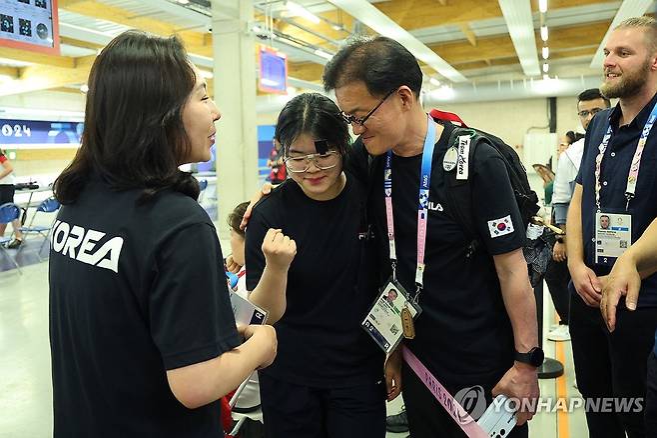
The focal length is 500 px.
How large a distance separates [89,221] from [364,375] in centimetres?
89

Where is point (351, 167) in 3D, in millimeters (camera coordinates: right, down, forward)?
(75, -165, 1591)

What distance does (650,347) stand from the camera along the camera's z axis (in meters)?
1.58

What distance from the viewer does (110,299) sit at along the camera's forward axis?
85 cm

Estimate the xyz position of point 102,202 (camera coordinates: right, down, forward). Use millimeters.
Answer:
(-403, -29, 885)

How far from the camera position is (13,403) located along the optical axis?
305 cm

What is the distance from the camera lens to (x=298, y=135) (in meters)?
1.44

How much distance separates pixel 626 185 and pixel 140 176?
151cm

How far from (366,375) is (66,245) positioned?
0.89 metres

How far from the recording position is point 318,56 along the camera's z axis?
964 centimetres

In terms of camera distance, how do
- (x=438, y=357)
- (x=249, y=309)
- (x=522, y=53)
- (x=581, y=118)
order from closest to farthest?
(x=249, y=309) < (x=438, y=357) < (x=581, y=118) < (x=522, y=53)

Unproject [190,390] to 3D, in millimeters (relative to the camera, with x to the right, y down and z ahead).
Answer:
(-229, 284, 824)

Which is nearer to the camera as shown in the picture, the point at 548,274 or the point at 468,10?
the point at 548,274

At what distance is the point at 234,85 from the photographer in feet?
22.6

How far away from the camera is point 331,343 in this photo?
1.43m

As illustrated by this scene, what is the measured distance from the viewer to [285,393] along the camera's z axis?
57.6 inches

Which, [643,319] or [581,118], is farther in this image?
[581,118]

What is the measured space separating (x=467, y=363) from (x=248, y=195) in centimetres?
591

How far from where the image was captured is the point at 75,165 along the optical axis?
3.12 ft

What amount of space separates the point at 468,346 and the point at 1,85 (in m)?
13.2

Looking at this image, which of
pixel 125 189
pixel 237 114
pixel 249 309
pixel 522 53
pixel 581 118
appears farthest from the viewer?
pixel 522 53

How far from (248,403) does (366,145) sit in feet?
5.74

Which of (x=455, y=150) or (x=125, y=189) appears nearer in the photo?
(x=125, y=189)
